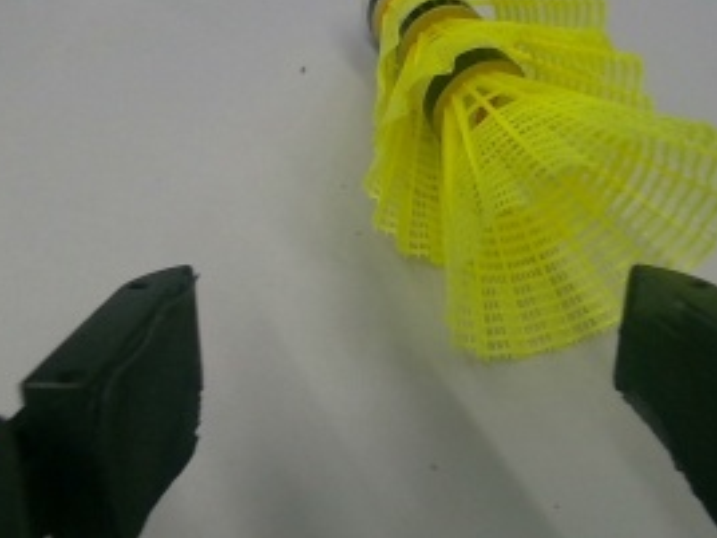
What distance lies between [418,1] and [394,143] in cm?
4.5

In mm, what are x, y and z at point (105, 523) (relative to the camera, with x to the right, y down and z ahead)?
(-28, 28, 64)

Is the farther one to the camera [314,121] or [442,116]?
[314,121]

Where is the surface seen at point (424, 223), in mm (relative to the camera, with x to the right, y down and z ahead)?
(17, -12, 147)

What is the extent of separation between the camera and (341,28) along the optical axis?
206mm

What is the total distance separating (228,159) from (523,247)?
8.5cm

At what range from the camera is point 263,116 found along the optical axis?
178mm

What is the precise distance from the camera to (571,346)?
0.457ft

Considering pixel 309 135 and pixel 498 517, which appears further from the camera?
pixel 309 135

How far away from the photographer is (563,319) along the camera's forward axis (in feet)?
0.47

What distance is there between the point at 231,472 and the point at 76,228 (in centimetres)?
7.7

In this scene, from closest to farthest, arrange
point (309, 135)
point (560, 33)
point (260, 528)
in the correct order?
point (260, 528), point (560, 33), point (309, 135)

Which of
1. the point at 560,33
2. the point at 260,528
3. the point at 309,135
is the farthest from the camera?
the point at 309,135

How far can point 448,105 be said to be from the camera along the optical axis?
0.14 meters

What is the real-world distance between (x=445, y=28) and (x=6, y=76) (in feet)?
0.45

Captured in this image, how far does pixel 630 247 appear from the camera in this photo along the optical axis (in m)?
0.14

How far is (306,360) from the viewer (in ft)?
0.44

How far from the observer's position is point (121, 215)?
0.502 ft

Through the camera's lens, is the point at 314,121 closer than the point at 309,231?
No

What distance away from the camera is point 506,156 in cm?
11.3

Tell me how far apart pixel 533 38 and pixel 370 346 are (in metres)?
0.08

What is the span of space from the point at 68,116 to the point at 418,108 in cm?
10.7

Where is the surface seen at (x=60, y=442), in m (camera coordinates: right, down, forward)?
(-0.031, 0.018, 0.061)
